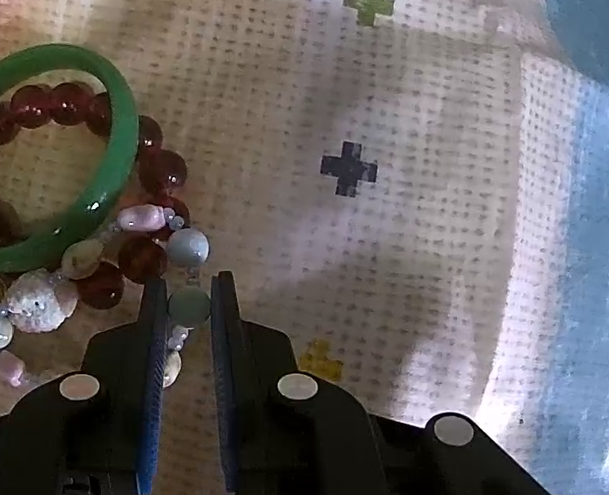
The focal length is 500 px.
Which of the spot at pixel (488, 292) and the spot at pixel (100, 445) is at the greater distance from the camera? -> the spot at pixel (488, 292)
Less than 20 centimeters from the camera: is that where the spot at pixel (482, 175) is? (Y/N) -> Y
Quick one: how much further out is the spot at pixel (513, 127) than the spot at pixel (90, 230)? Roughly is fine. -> 3 centimeters
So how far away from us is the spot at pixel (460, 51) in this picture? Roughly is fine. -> 15 centimeters
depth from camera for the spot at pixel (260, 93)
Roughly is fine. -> 14 centimeters
